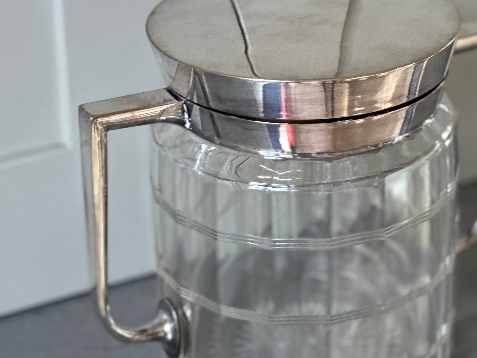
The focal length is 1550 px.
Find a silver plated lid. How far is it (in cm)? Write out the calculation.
Location: (303, 43)
Endpoints: (152, 43), (455, 38)
Apparent size = sqrt((455 - 152)**2 + (43 - 38)**2) = 303 px
Real size ~ 14.3 cm
Distance from the camera = focal length * real size / apparent size = 1550 * 14.3 / 303 = 73.2 cm
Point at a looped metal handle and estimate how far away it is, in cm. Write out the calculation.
Location: (98, 200)
Endpoints: (113, 98), (133, 341)
Apparent size = sqrt((133 - 113)**2 + (341 - 98)**2) = 244 px
Real size ~ 11.5 cm
Distance from the camera = focal length * real size / apparent size = 1550 * 11.5 / 244 = 73.1 cm
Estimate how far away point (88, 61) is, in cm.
85.9
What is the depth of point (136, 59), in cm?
87.2
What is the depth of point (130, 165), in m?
0.897
